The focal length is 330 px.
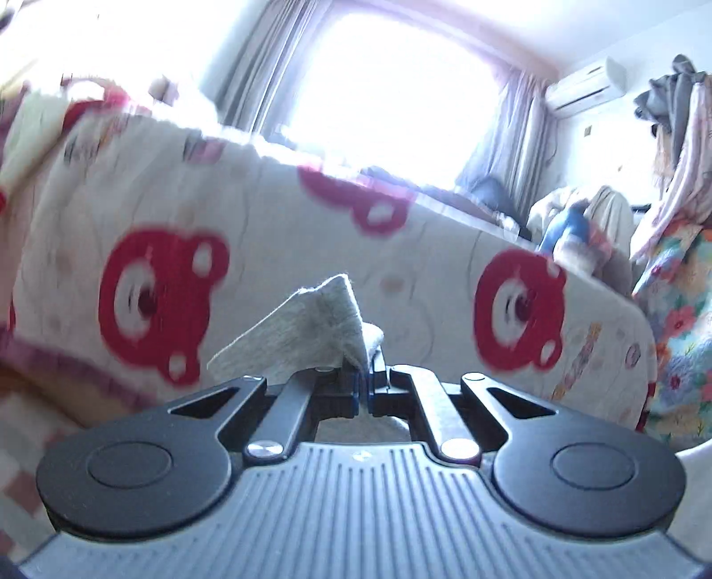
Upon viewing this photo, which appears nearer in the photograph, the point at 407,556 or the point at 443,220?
the point at 407,556

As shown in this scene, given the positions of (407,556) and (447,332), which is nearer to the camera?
(407,556)

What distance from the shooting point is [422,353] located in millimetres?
386

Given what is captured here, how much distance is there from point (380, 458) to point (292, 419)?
24 mm

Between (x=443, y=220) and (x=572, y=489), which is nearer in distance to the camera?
(x=572, y=489)

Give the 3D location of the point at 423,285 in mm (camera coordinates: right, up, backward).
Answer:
(76, -1, -379)

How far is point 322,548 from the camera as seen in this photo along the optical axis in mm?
39

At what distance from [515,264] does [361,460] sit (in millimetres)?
419

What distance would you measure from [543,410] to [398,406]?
0.046 metres

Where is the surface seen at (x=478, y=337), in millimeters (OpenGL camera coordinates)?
(153, -68, -402)

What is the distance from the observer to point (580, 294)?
1.582ft

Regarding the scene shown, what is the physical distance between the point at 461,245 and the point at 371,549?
1.229 ft

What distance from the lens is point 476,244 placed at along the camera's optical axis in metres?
0.389

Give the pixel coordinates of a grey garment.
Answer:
(307,330)

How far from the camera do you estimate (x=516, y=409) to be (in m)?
0.080

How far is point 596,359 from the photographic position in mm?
520

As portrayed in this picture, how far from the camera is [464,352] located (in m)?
0.397

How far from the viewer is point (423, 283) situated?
37.9 centimetres
